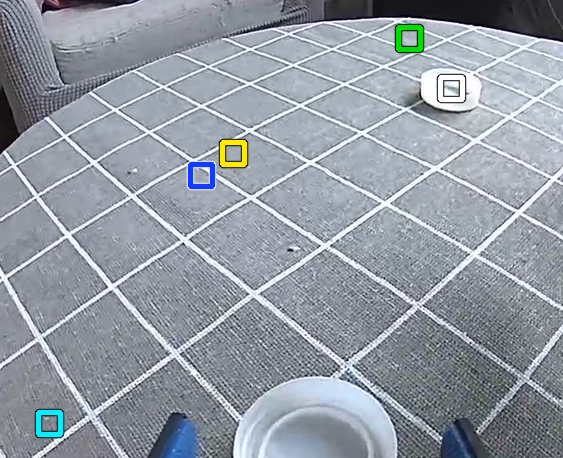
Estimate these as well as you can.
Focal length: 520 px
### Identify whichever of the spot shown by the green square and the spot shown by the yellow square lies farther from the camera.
The spot shown by the green square.

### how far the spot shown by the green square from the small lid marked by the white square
Around 8.1 centimetres.

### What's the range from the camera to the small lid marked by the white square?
Around 25.8 centimetres.

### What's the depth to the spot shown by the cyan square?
Around 14.0 centimetres.

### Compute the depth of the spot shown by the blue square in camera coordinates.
Around 22.3 centimetres.

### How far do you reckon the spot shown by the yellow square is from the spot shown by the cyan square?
Around 14.0 centimetres.

